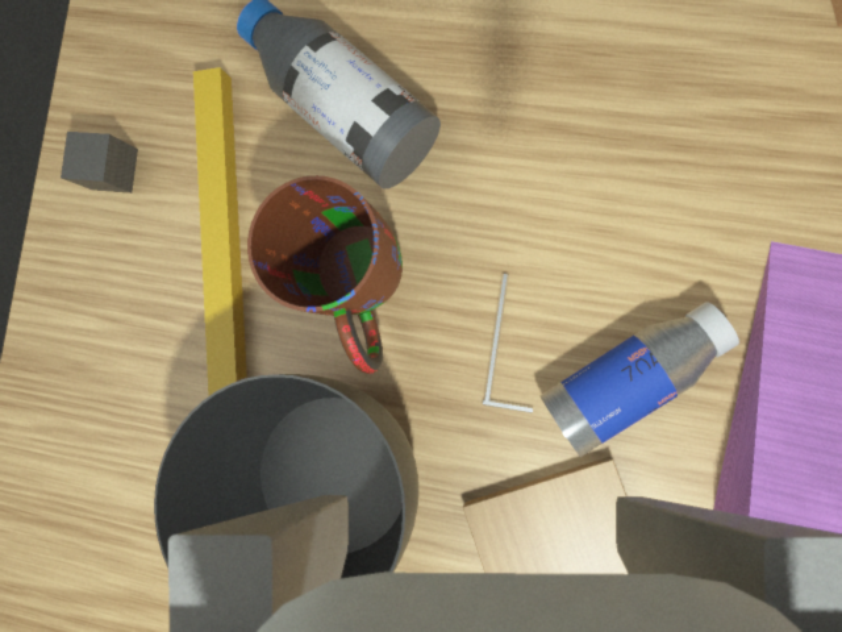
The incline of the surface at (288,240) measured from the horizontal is 87°.
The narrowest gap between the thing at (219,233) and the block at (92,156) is 54 mm.
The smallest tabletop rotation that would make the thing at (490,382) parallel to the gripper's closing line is 81°.
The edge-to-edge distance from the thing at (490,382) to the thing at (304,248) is 64 mm.
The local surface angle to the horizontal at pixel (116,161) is 90°.
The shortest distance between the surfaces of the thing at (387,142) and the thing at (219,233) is 26 mm.
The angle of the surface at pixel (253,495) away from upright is 23°.
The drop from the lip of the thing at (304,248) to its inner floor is 94 mm.
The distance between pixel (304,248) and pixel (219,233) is 66 mm.
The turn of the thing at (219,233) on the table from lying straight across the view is 86°.
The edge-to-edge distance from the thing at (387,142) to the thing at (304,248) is 17 mm.
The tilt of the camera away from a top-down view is 11°.
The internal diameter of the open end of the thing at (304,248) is 69 mm.
